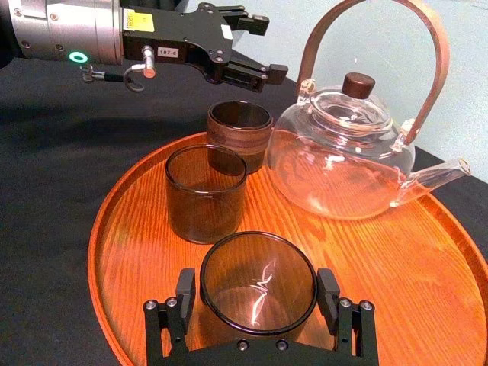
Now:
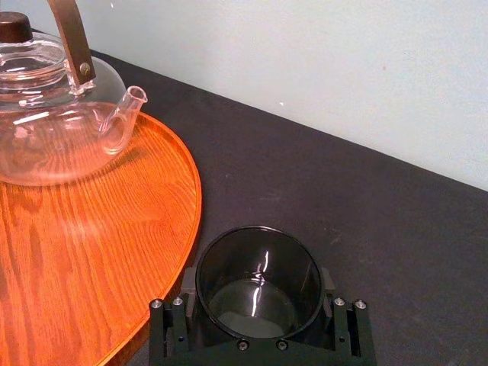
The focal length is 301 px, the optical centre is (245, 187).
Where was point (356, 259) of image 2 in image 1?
out of view
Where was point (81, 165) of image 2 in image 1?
[368, 210]
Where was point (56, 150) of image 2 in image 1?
[359, 193]
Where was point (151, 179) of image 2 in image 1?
[417, 239]
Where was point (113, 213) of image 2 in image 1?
[392, 263]
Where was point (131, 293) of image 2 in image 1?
[440, 358]
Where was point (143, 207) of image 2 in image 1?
[420, 267]
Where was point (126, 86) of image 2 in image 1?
hidden
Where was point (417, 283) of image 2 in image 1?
out of view
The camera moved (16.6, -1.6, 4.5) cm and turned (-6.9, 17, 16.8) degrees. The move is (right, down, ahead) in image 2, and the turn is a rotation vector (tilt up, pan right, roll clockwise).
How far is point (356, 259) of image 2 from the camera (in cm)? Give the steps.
Match in image 1: out of view, so can't triangulate
Depth by eye ≈ 23.7 cm
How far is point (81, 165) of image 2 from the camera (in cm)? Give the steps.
Match in image 1: (368, 210)
Lens distortion: small
Corrected for the turn = (368, 210) rotated by (6.9, -17, -16.8) degrees = (270, 152)
Disparity in x = 270 − 81 = 189 px
Pixels from centre = 270 − 245 = 25 px
Depth = (focal length × move right − pixels from centre × move ahead) ÷ disparity = (301 × 16.6 − 25 × 4.5) ÷ 189 = (4996.6 − 112.5) ÷ 189 = 4884.1 ÷ 189 = 25.8 cm
